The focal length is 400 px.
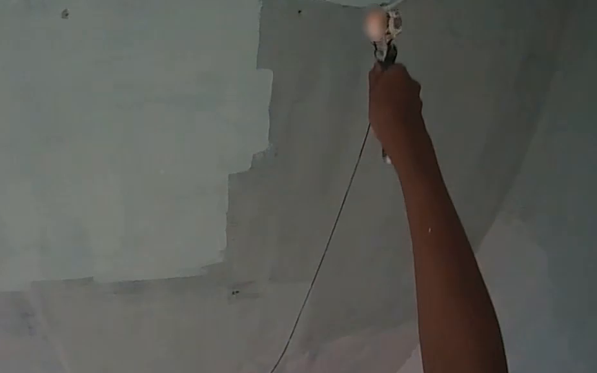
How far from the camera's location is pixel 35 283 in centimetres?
58.2

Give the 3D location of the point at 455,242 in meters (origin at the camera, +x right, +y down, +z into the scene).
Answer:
(0.151, 0.048, 0.352)

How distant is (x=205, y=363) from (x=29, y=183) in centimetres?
64.1

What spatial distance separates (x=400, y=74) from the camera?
0.45 metres

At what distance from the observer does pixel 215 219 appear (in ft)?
2.19

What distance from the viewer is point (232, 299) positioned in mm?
803

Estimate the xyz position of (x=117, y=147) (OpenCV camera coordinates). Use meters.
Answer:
(-0.250, -0.059, 0.512)

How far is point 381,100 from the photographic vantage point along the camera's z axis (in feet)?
1.45

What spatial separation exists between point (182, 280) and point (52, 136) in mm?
386

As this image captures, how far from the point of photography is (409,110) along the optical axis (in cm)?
42.4

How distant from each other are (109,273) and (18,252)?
0.17 meters

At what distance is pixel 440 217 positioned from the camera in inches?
14.20

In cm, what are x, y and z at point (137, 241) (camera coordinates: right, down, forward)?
(-26.8, 9.0, 62.0)

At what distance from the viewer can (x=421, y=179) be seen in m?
0.38

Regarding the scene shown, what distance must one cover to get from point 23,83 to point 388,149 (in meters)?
0.45

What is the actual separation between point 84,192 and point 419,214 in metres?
0.46

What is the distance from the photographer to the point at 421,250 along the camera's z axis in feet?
1.18
